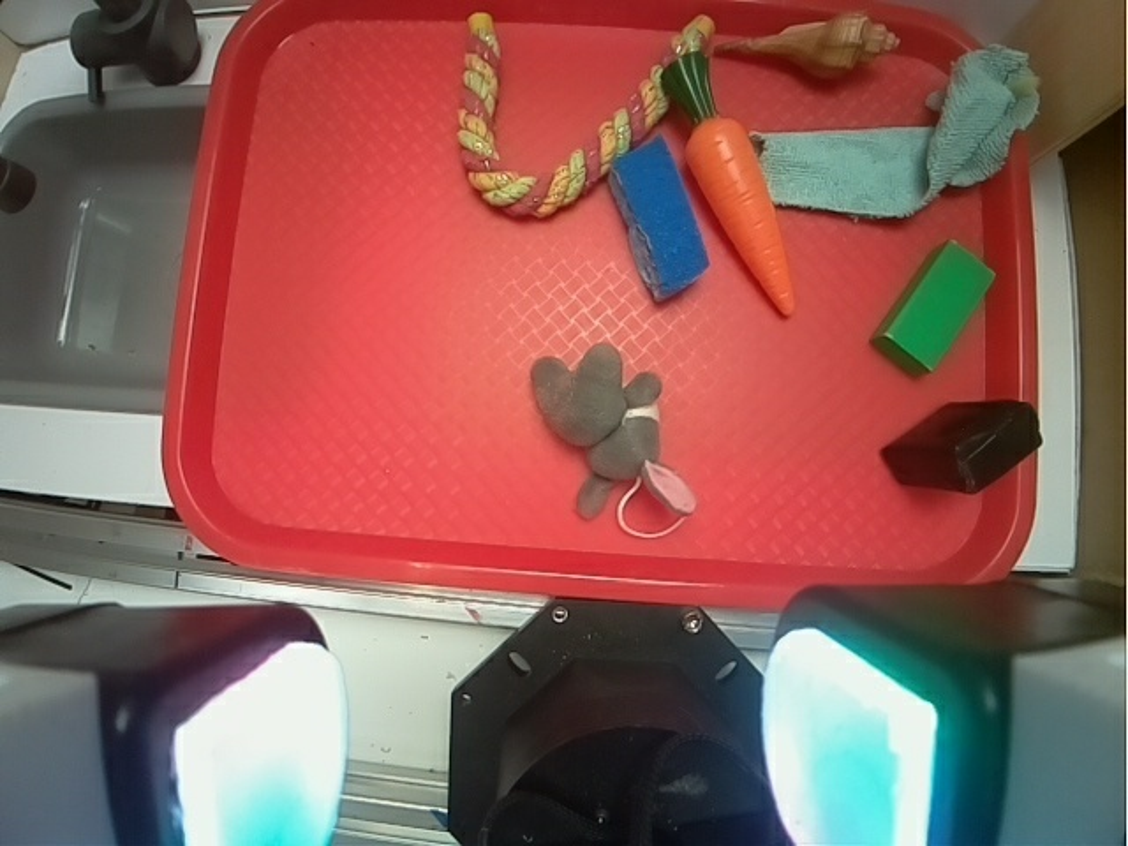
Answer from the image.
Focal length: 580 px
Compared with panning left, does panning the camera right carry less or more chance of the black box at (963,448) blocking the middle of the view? more
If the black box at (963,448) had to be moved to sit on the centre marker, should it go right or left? left
